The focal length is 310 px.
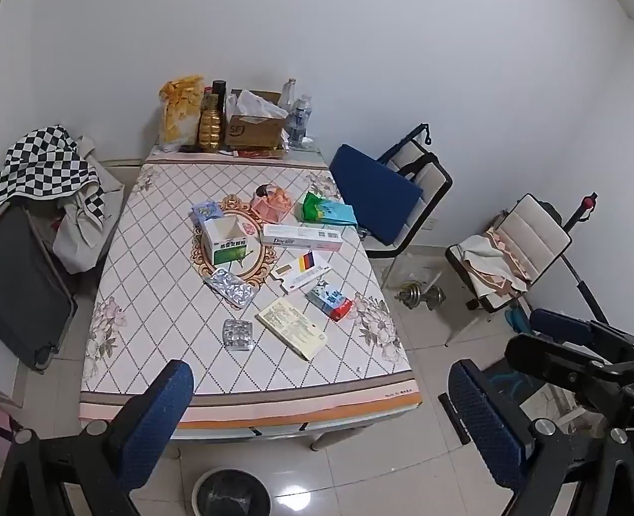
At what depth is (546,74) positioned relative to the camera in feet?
3.652

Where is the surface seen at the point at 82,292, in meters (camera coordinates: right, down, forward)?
(-1.246, 0.164, 1.289)

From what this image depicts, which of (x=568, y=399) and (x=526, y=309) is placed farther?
(x=526, y=309)

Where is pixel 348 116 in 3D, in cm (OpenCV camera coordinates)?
(13.6, -62.5, 126.5)

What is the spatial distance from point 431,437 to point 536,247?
1167mm

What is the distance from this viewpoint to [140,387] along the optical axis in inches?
18.36

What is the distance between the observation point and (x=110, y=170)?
1154mm

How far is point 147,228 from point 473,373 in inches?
32.58

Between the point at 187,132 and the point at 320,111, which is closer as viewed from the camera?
the point at 187,132

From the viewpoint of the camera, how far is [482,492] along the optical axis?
1030 millimetres

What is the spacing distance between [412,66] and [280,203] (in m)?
0.875

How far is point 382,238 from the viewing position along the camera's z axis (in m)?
1.398

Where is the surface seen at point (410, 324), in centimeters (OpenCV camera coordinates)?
(53.8, 37.6, 169.0)

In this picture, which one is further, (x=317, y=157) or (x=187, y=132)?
(x=317, y=157)

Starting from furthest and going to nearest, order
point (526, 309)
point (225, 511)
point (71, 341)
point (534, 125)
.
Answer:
point (526, 309), point (534, 125), point (71, 341), point (225, 511)

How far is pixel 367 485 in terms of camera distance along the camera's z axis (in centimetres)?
101.3

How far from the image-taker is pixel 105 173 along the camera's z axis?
44.14 inches

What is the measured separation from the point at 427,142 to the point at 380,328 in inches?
42.05

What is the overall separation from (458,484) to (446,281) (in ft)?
4.400

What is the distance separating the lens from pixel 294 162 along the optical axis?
3.699ft

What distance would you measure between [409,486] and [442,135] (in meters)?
1.672

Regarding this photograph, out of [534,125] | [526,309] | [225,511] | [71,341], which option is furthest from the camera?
[526,309]

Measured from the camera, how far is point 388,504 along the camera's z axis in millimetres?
961
